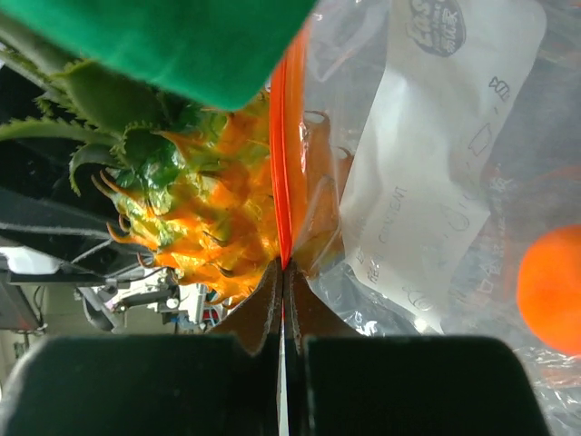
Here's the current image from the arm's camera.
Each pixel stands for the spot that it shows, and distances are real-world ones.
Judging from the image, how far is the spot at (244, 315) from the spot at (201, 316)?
151.0 cm
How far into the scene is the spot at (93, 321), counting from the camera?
79.4 cm
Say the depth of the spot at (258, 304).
9.6 cm
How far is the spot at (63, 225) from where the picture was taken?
17.8 cm
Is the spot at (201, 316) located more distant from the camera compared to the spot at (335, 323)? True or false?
true
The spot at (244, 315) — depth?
8.9 cm
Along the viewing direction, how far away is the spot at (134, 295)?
140.6 cm
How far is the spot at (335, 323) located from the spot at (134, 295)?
148.9 cm
